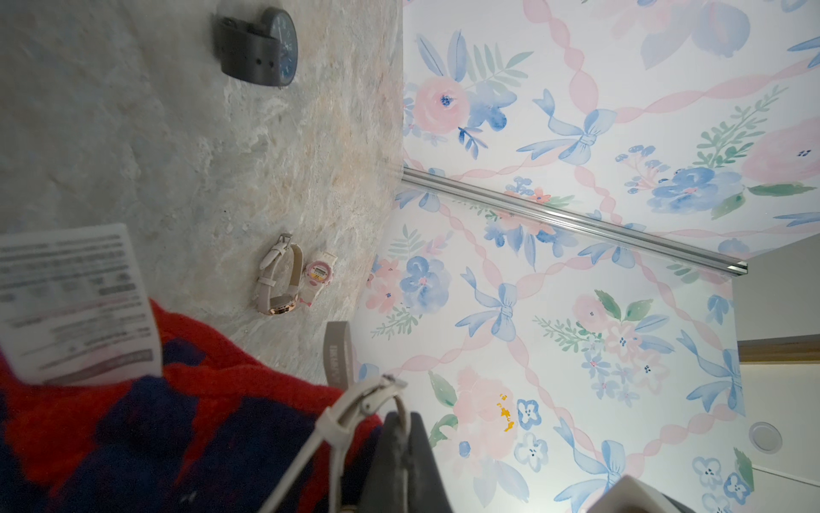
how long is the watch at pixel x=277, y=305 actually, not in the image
I'd put the watch at pixel x=277, y=305 at 7.0 centimeters.

